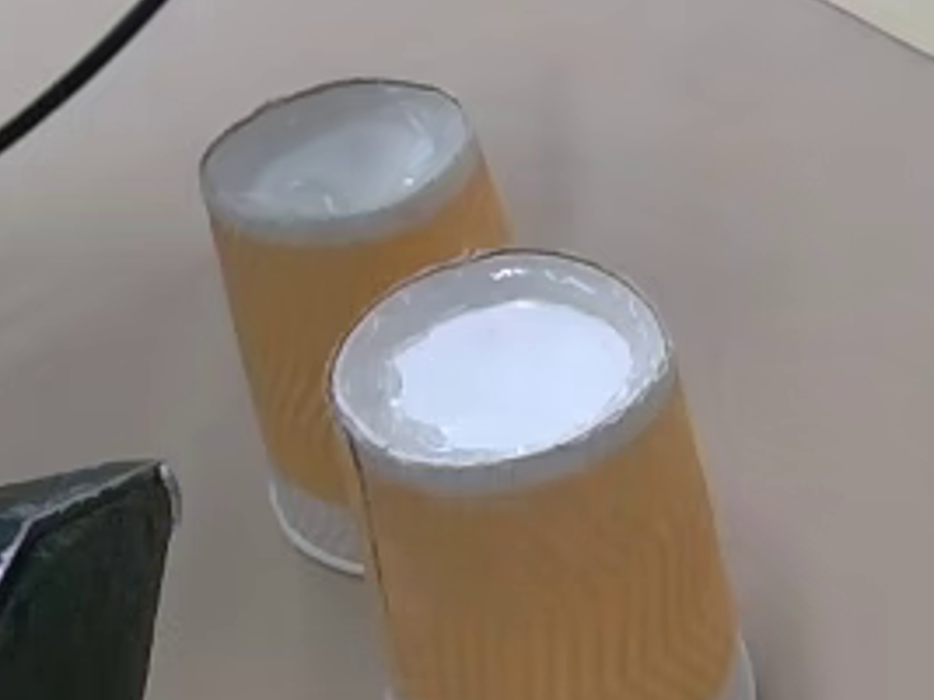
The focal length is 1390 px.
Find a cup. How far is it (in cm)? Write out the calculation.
Pixel: (568, 663)
Edge pixels: (380, 593), (713, 512)
Span in the image = √((713 − 380)² + (593 − 512)²) = 343 px
Real span ≈ 5.5 cm
Depth = focal length × real span / span in the image = 1390 × 5.5 / 343 = 22.3 cm
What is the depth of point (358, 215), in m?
0.249
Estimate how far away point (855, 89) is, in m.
0.419
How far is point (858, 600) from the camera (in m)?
0.274
